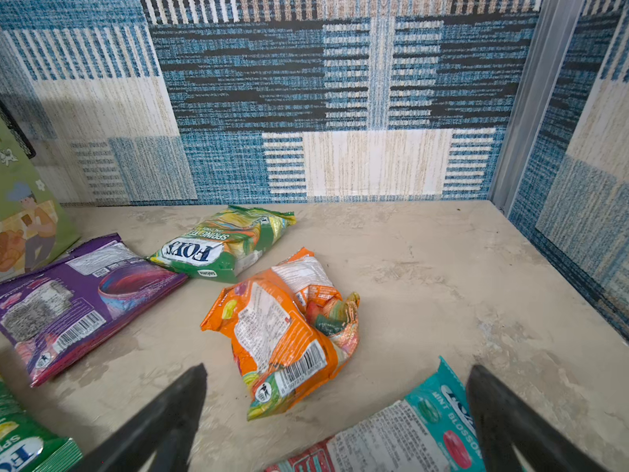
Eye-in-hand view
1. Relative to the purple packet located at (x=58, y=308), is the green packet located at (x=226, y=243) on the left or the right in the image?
Right.
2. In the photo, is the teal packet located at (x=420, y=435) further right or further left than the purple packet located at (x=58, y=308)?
Right.
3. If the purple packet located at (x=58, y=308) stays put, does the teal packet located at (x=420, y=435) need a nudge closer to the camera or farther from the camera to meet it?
Farther.
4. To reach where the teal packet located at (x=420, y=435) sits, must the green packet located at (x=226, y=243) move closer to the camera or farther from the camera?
Closer.
